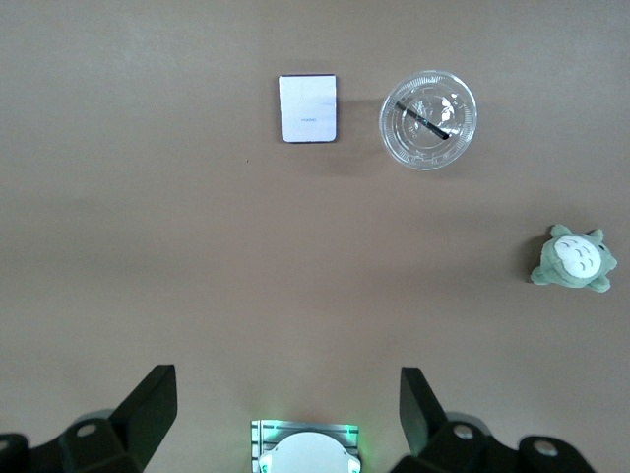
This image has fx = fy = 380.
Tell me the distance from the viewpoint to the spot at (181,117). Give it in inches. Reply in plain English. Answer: The camera depth at the spot at (181,117) is 21 in.
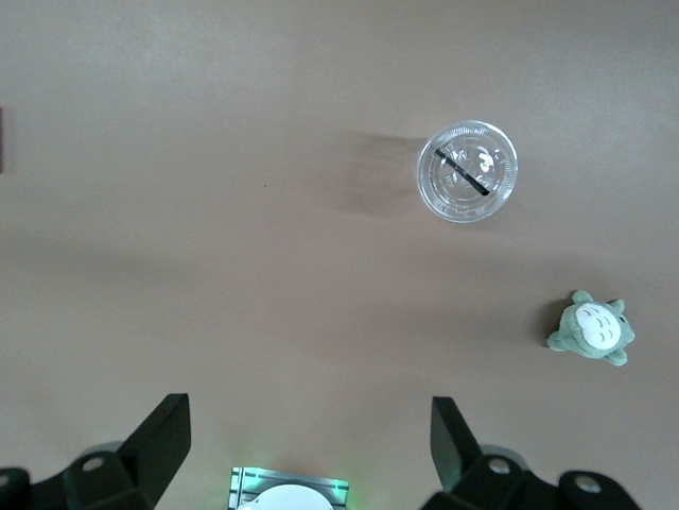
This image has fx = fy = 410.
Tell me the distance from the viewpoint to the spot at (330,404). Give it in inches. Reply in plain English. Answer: The camera depth at the spot at (330,404) is 25 in.
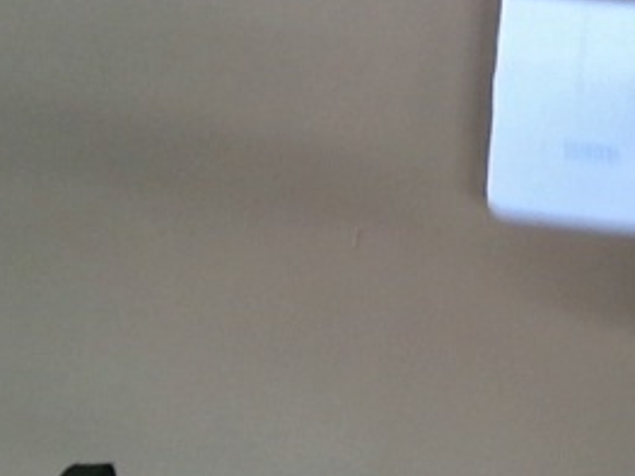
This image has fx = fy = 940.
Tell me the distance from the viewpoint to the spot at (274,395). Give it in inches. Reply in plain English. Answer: The camera depth at the spot at (274,395) is 17 in.
